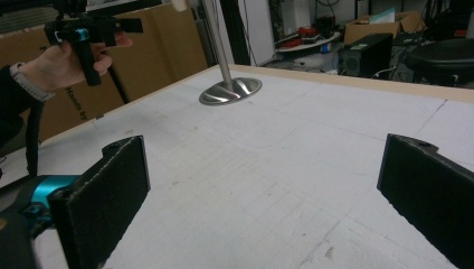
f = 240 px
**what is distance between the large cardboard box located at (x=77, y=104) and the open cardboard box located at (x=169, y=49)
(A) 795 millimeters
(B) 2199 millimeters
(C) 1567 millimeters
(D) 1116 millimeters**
A

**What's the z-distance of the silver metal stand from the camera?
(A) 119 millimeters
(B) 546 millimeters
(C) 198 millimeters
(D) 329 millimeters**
B

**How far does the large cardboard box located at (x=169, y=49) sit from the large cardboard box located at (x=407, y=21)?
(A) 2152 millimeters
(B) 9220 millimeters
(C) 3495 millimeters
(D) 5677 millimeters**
A

